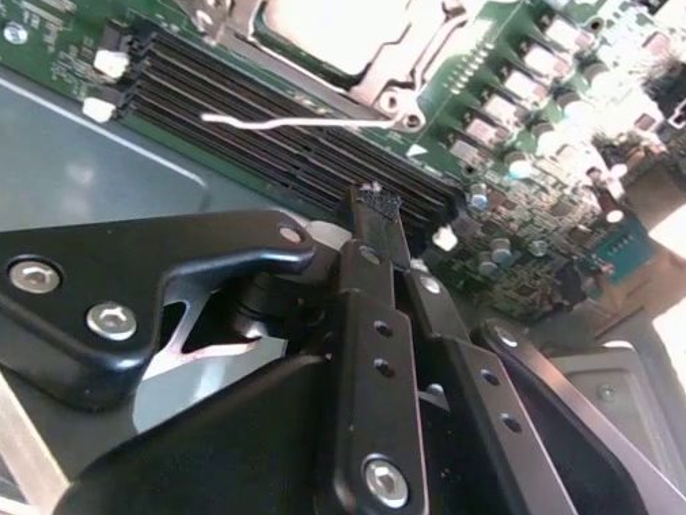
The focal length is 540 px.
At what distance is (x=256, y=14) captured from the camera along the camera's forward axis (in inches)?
7.02

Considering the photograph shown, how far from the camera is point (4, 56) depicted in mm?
202

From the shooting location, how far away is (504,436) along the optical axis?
80 millimetres

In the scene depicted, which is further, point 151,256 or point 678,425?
point 678,425

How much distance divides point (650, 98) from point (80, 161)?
0.209 meters

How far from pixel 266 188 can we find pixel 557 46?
12.3 centimetres

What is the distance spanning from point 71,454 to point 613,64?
7.83 inches

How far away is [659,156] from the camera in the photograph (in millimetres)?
208

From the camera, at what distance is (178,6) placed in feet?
0.606

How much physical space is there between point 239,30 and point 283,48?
0.053ft

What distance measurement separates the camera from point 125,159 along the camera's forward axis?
21.0 centimetres

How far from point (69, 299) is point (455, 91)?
0.163 metres

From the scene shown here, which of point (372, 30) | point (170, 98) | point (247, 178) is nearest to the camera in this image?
point (372, 30)

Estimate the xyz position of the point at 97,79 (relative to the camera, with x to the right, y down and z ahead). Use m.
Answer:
(-0.096, -0.070, 0.205)

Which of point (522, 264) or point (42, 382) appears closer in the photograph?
point (42, 382)

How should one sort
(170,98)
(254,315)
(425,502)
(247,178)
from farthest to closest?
(247,178)
(170,98)
(254,315)
(425,502)

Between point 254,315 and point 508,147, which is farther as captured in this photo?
point 508,147

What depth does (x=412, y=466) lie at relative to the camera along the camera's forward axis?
0.224ft

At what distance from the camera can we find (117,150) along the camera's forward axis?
0.691 ft

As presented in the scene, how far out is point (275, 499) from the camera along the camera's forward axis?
0.207 ft

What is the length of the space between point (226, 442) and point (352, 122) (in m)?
0.159

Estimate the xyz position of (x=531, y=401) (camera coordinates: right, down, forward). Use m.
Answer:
(0.037, 0.028, 0.107)

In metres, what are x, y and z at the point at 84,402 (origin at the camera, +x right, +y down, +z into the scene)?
(-0.034, 0.019, 0.069)
